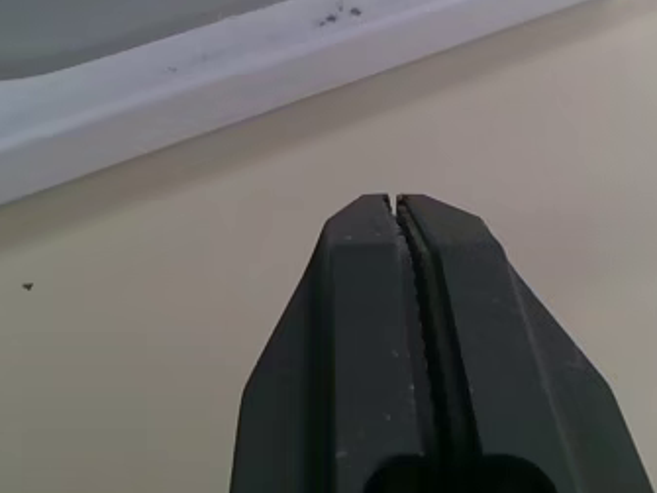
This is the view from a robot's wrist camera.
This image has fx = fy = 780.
Query: How far does the point at 28,256 lie from the point of view of this shot? Measure in mm. Roughly is fine. Return JSON.
Result: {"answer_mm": 141}
Query: How far does the point at 28,171 lie from the point of view of this shot? Measure in mm. Roughly is fine. Return JSON.
Result: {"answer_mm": 140}
Query: How far does the point at 110,61 lie from the point of view of this shot? Measure in mm. Roughly is fine. Return JSON.
Result: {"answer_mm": 141}
Query: How far does the point at 16,109 lie from the point of view of this shot? Measure in mm. Roughly is fine. Return JSON.
Result: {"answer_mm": 139}
Query: How far does the point at 406,352 lie from the point of view of this shot? Measure in mm. Roughly is fine. Return JSON.
Result: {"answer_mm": 67}
Query: How far does the point at 0,126 lie from the point of view of this shot? Measure in mm. Roughly is fine. Return JSON.
Result: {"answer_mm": 137}
